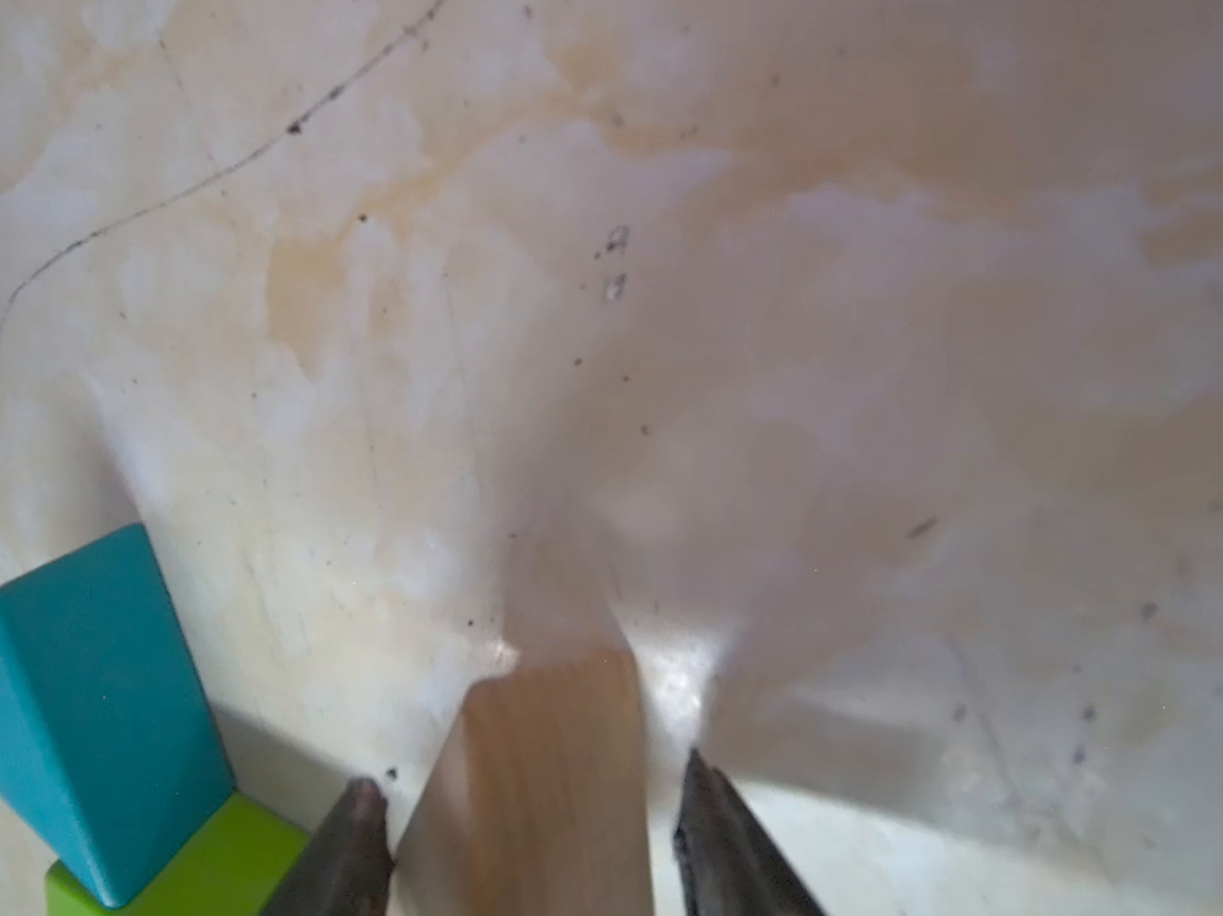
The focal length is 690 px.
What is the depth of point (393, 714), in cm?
12.5
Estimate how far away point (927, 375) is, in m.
0.079
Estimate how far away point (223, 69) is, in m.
0.104
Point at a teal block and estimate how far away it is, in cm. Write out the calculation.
Location: (90, 731)
Opposite edges: (29, 572), (143, 886)
Span in the image = √((143 − 29)² + (886 − 572)²) = 334 px
Real span ≈ 6.0 cm
Distance = focal length × real span ÷ span in the image = 690 × 6.0 ÷ 334 = 12.4 cm
